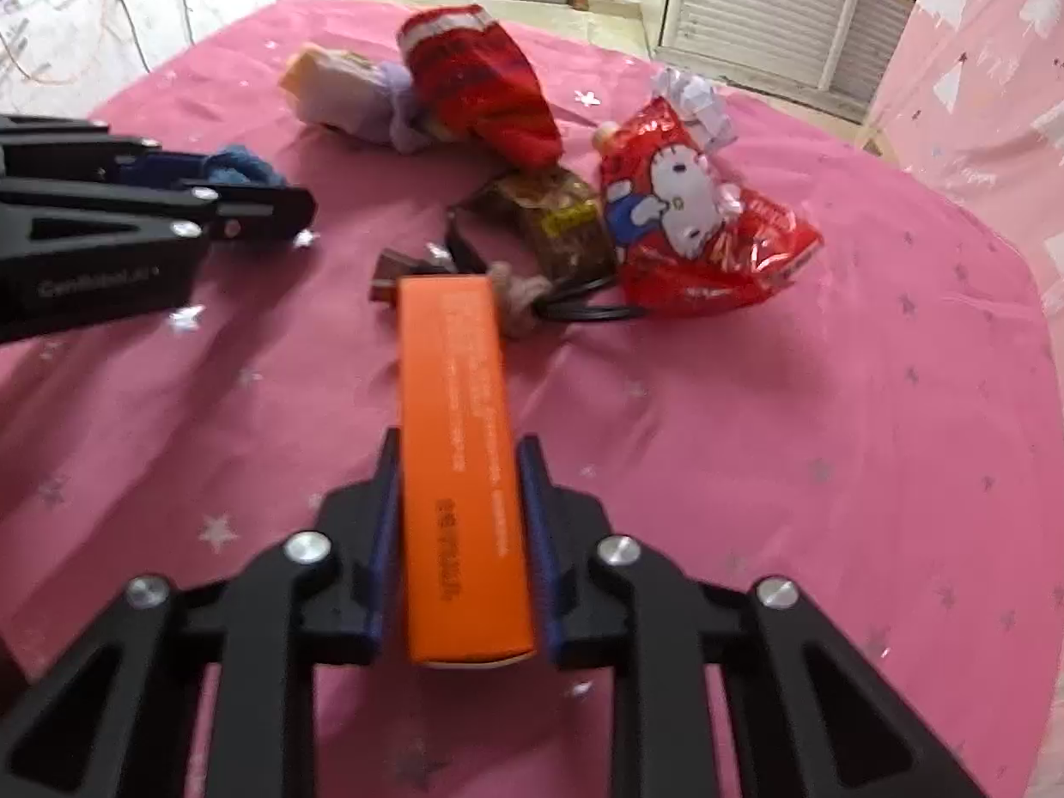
how wide the long orange box at pixel (465, 464) is (centimeters)? Tell me briefly.

Looks like 2.4 centimeters.

Now find how far the blue ball at pixel (246, 167) is from the brown snack wrapper at pixel (559, 215). Give it in centimeters. Tell me briefly.

Looks like 10.9 centimeters.

Determine whether the blue ball at pixel (246, 167) or the red Hello Kitty wrapper at pixel (692, 215) is closer to the camera. Answer in a sentence.

The red Hello Kitty wrapper is nearer.

how far away is the long orange box at pixel (465, 464) from the camera in this shot
Give it in centimeters. Tell me briefly.

Estimated at 10.6 centimeters.

